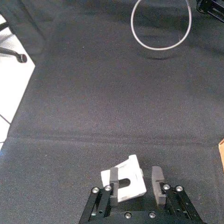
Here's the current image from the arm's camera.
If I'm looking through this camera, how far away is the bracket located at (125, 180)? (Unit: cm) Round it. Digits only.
20

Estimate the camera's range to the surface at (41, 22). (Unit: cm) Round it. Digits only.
105

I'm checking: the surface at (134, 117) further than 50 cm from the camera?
no

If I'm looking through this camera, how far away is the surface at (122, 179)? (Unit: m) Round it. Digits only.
0.20

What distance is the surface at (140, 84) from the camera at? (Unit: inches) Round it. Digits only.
10

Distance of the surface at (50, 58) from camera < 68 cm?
yes

